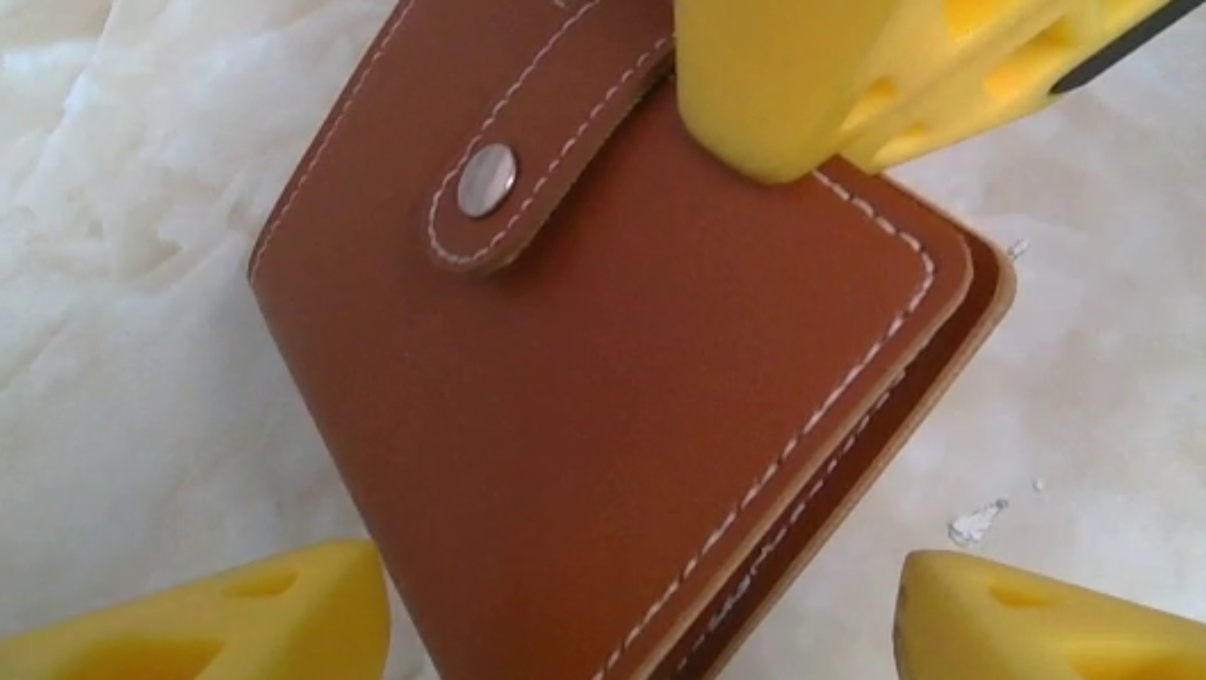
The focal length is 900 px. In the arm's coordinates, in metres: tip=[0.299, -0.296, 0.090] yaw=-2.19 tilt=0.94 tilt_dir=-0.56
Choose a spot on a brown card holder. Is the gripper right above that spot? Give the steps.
Brown card holder: pixel (607, 370)
Spot straight below the gripper: (642, 590)
Error right in the image ≈ -0.003 m
Error up in the image ≈ 0.023 m
Image right, in the arm's axes = (cos(yaw), sin(yaw)) = (cos(-2.19), sin(-2.19)) = (-0.580, -0.814)
Image up, in the arm's axes = (-sin(yaw), cos(yaw)) = (0.814, -0.580)
Move = error right * image right + error up * image up = -0.003 * (-0.580, -0.814) + 0.023 * (0.814, -0.580) = (0.020, -0.011) m
Goal = tip + move = (0.299, -0.296) + (0.020, -0.011) = (0.319, -0.307) m
Distance to move = sqrt(0.020^2 + (-0.011)^2) = 0.023 m
Lined up (within 0.02 m)? 0.023 >= 0.02, so no
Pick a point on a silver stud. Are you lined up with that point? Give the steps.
Silver stud: pixel (484, 185)
Spot straight below the gripper: (642, 590)
Error right in the image ≈ -0.019 m
Error up in the image ≈ 0.045 m
Image right, in the arm's axes = (cos(yaw), sin(yaw)) = (cos(-2.19), sin(-2.19)) = (-0.580, -0.814)
Image up, in the arm's axes = (-sin(yaw), cos(yaw)) = (0.814, -0.580)
Move = error right * image right + error up * image up = -0.019 * (-0.580, -0.814) + 0.045 * (0.814, -0.580) = (0.048, -0.011) m
Goal = tip + move = (0.299, -0.296) + (0.048, -0.011) = (0.347, -0.307) m
Distance to move = sqrt(0.048^2 + (-0.011)^2) = 0.049 m
Lined up (within 0.02 m)? 0.049 >= 0.02, so no
